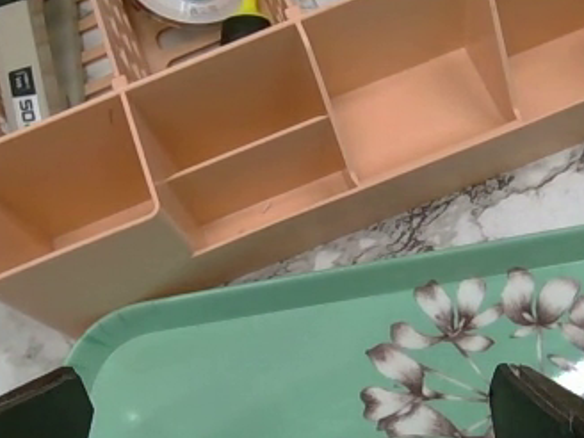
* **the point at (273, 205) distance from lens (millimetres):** 355
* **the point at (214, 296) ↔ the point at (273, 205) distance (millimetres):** 55
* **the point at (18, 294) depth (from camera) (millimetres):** 296
